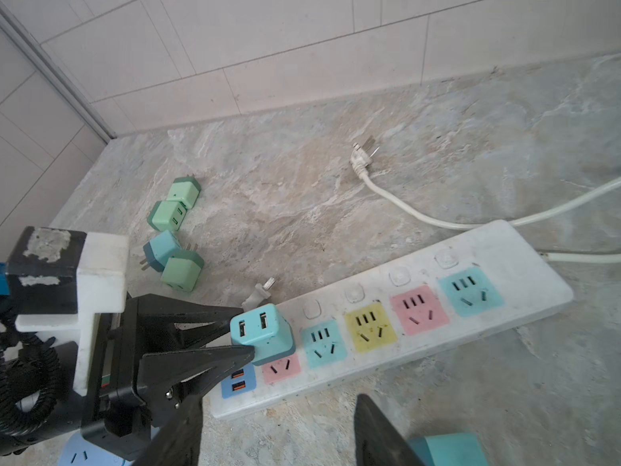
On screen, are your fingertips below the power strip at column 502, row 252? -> Yes.
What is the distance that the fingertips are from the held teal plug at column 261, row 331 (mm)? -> 110 mm, roughly.
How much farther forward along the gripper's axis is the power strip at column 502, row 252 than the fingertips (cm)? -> About 14.5 cm.
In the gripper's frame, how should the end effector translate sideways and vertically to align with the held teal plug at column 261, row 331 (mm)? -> Go 10 mm left and 53 mm down.
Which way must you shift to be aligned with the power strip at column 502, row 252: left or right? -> Going by the photo, right.
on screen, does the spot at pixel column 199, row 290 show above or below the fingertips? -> In the photo, the spot at pixel column 199, row 290 is above the fingertips.
